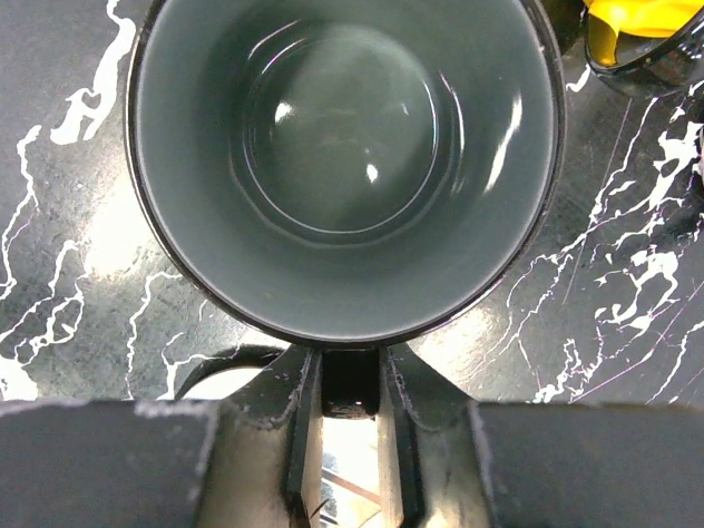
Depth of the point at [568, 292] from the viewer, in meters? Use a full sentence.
From where the picture was taken, the point at [568, 292] is about 0.201 meters away.

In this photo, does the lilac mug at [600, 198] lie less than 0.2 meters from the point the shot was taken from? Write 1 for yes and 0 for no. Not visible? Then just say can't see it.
can't see it

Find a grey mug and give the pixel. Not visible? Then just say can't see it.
[345, 140]

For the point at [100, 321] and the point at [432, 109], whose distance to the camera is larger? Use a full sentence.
When the point at [100, 321] and the point at [432, 109] are compared by camera distance, the farther is the point at [100, 321].

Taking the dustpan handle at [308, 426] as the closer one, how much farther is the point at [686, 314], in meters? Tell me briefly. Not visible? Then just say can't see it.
can't see it

